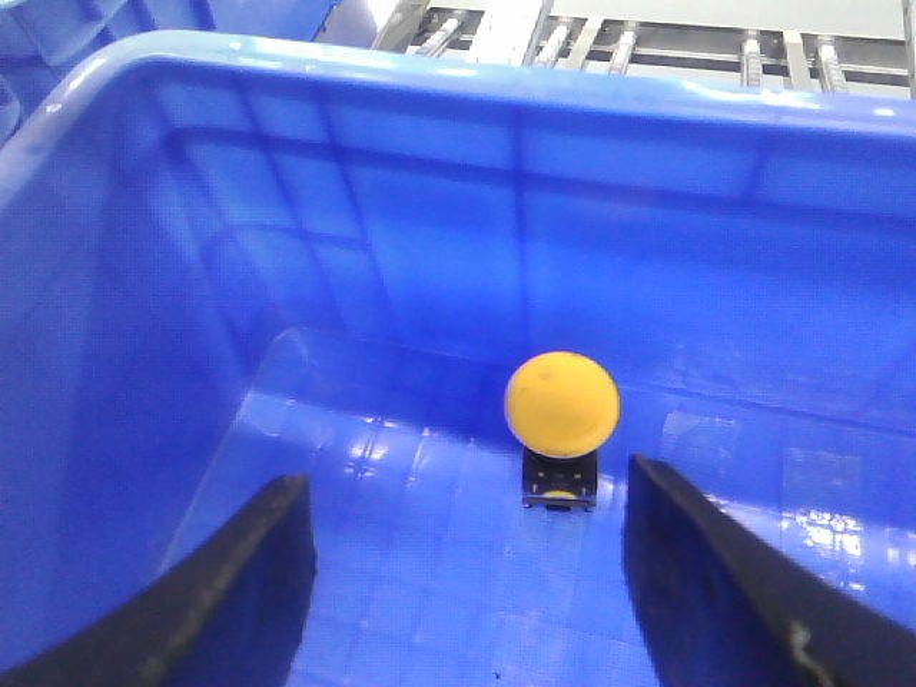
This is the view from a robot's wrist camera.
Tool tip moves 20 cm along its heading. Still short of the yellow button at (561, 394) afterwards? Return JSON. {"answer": false}
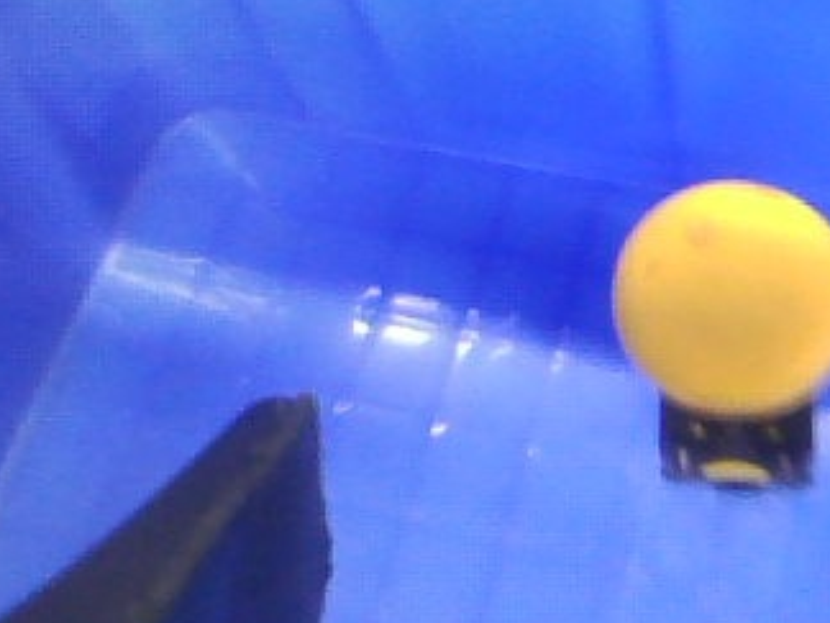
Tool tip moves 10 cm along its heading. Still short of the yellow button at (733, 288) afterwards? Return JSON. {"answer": false}
